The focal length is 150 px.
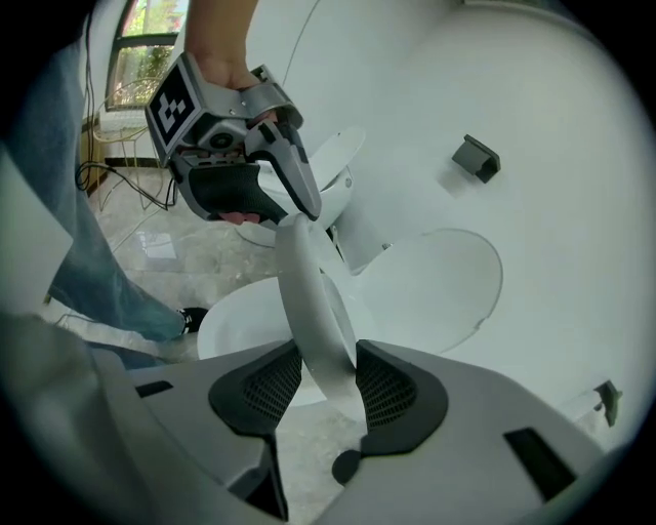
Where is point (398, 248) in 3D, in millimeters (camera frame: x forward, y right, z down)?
(467, 218, -54)

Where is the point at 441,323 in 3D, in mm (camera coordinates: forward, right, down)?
(348, 299, 156)

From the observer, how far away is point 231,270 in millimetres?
753

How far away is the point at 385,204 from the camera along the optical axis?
86.5 centimetres

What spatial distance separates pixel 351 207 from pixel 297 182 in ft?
3.541

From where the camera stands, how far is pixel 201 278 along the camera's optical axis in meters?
0.642

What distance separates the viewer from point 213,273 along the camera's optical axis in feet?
2.270

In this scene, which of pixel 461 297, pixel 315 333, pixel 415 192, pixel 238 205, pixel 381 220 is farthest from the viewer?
pixel 381 220

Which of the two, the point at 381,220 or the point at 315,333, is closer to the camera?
the point at 315,333

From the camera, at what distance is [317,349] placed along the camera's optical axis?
0.094 m

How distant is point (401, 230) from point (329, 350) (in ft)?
2.710

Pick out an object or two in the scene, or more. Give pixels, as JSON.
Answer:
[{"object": "toilet seat", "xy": [308, 297]}]

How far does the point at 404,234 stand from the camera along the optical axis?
2.513ft

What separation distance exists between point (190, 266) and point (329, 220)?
80.6cm

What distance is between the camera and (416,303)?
0.409m

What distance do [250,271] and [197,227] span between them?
1.483 ft

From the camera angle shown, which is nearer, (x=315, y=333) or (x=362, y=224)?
(x=315, y=333)

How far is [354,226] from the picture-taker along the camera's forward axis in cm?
108.7
